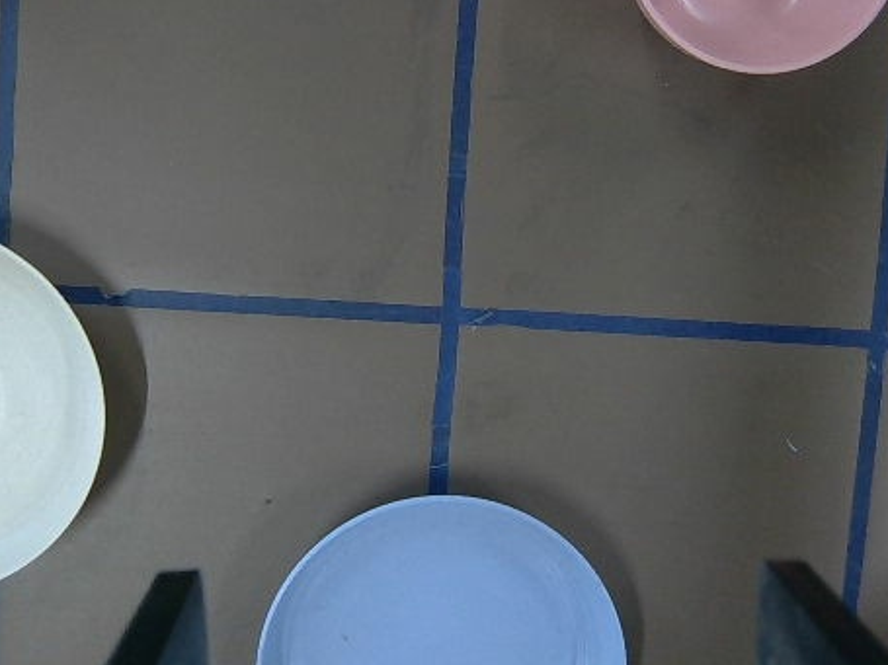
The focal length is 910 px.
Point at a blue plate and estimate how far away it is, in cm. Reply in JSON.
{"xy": [445, 611], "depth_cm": 50.8}
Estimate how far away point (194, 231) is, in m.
0.49
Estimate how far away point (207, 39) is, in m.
0.49
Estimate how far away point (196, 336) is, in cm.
49.8
